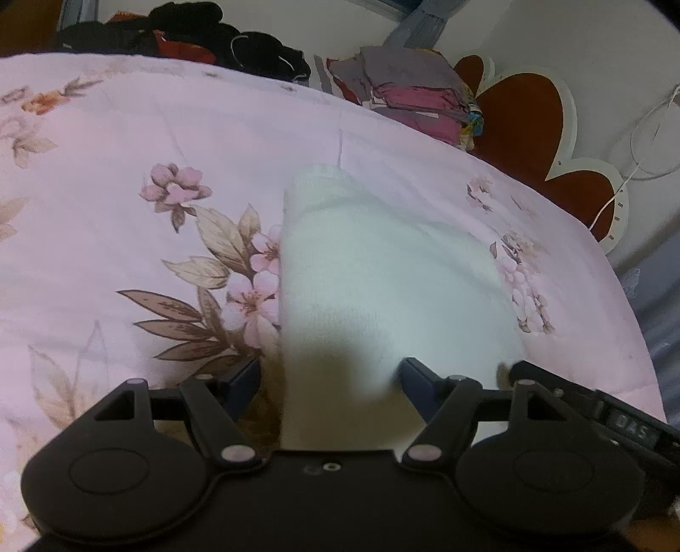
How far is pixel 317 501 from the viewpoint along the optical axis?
0.047 m

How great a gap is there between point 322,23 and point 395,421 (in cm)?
184.9

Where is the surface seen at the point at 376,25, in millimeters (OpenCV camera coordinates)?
(237, -1451, 1286)

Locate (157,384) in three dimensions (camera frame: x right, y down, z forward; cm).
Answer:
(-8.4, 4.6, 13.0)

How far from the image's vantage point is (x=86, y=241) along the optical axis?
0.472 feet

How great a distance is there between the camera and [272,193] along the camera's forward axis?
0.231 meters

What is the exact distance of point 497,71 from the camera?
3.878ft

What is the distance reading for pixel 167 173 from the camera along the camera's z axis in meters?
0.196

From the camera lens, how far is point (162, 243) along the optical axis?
16.8 centimetres

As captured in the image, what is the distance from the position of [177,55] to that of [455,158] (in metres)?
0.884

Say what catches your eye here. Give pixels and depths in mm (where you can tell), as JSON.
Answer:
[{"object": "red heart-shaped headboard", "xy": [523, 123], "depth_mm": 1067}, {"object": "pink floral bedspread", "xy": [128, 178], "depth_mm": 178}, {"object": "small white knitted garment", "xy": [383, 289]}]

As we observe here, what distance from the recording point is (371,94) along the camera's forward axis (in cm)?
111.6

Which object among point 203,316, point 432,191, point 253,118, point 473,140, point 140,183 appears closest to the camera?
point 203,316

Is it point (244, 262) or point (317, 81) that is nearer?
point (244, 262)

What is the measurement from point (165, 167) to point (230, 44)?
982 mm

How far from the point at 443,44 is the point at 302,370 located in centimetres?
201.0

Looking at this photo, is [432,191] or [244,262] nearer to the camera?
[244,262]

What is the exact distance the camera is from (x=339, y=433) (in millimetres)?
141
